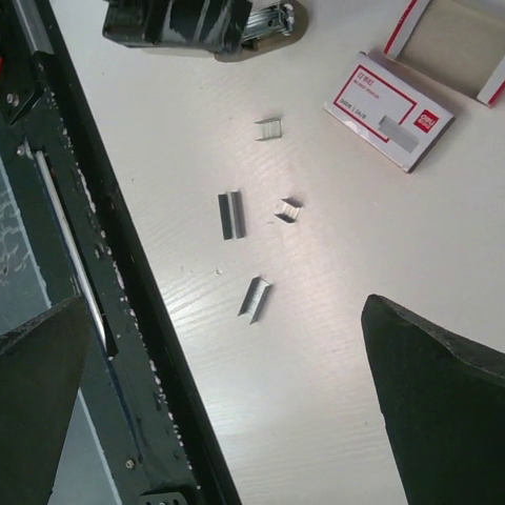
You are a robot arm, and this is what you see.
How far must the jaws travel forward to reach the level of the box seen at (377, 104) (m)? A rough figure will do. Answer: 0.15 m forward.
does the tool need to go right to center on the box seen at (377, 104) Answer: yes
